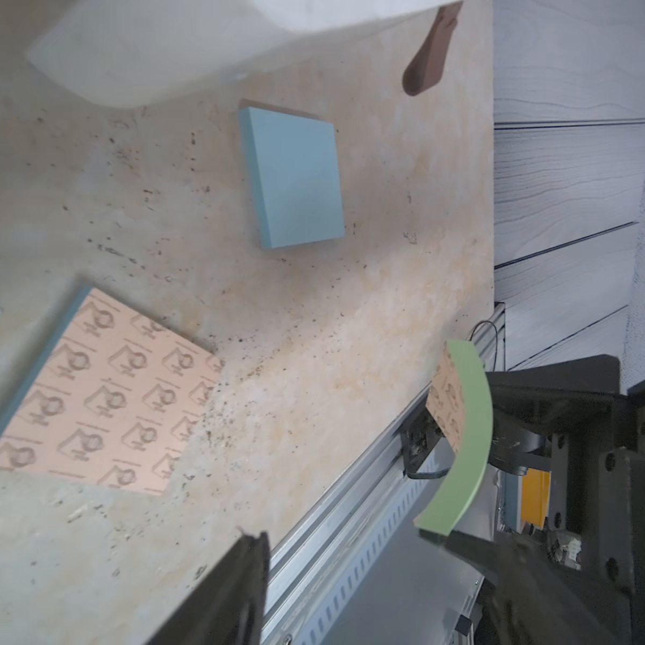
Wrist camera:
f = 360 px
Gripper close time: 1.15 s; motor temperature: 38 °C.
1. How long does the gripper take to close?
The gripper takes 1.15 s to close.
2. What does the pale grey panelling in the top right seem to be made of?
It seems to be made of wood, or something with a wood-grain look.
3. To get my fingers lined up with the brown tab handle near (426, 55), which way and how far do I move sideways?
0.026 m right
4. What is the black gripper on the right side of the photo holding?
A curved green piece
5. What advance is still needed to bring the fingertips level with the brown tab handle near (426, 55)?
Roughly 0.137 m
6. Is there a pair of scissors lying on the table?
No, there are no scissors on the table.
